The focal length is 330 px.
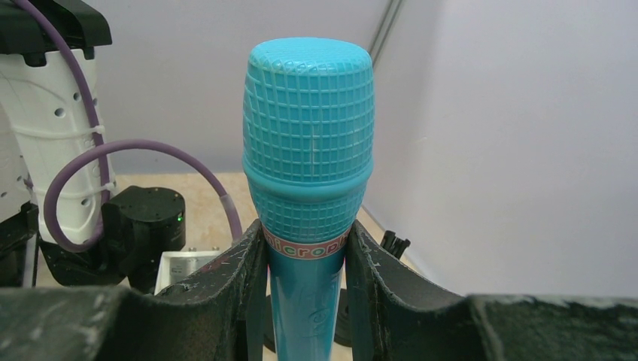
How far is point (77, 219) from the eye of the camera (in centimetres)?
29.8

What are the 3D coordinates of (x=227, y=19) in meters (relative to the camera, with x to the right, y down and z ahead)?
(-0.190, -0.337, 0.669)

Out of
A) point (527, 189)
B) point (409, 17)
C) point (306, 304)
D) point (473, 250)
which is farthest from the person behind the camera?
point (409, 17)

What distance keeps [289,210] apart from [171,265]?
0.207 metres

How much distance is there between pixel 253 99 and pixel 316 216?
0.135 ft

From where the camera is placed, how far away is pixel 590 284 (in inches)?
21.51

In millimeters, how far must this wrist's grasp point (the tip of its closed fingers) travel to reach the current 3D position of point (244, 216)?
600

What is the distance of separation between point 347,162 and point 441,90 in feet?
2.443

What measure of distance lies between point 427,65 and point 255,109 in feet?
2.591

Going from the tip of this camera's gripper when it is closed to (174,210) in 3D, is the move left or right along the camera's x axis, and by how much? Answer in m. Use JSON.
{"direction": "left", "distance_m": 0.131}

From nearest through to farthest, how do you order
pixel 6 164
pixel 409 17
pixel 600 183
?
pixel 6 164
pixel 600 183
pixel 409 17

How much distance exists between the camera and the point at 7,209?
0.354 m

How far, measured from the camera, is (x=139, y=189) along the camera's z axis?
317 millimetres

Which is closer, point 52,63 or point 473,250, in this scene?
point 52,63

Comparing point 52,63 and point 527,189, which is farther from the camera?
point 527,189

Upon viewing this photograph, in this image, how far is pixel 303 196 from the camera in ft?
0.324

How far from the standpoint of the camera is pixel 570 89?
56.1 cm

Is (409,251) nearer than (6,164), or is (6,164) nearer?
(6,164)

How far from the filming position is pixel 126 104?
2.200 feet

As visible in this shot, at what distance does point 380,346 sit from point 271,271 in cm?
7.2

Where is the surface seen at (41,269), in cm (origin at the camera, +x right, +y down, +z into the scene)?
(-41.1, 12.9, 47.5)

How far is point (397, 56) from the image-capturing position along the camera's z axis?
848mm

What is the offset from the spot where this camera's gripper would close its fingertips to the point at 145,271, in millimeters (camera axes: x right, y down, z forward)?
(-163, 65, 162)

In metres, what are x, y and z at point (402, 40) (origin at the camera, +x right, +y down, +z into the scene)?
(0.215, -0.365, 0.834)

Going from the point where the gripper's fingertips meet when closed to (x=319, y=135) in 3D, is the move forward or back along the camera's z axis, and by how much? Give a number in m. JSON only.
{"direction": "back", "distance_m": 0.059}

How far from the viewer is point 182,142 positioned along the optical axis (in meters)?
0.788

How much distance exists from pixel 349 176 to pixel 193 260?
20.4cm
